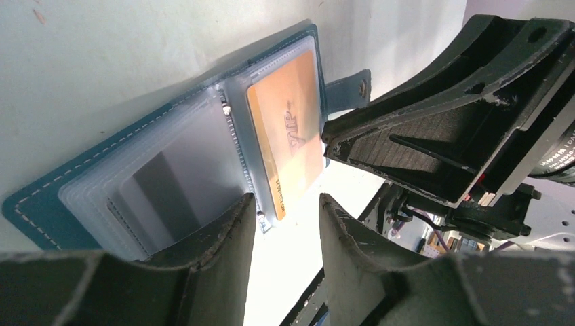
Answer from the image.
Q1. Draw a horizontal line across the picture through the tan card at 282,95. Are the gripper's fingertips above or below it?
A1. below

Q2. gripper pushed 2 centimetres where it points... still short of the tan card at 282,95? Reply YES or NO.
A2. YES

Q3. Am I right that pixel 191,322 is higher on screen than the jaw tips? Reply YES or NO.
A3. NO

